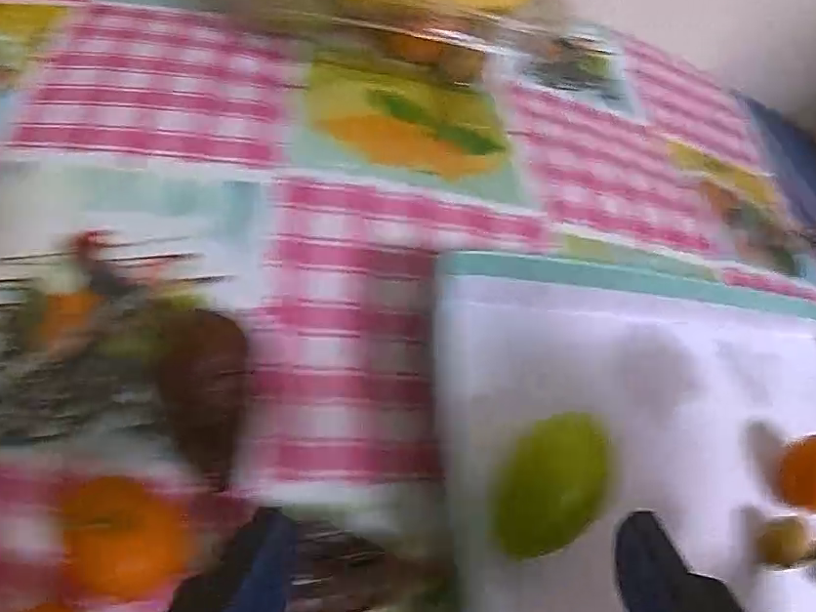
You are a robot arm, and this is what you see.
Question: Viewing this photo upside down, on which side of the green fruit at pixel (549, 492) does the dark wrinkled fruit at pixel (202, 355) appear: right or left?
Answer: Right.

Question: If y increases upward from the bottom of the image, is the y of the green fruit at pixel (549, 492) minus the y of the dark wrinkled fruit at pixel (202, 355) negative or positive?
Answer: Negative.

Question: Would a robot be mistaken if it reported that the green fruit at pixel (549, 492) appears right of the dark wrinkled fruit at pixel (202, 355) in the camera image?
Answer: No.

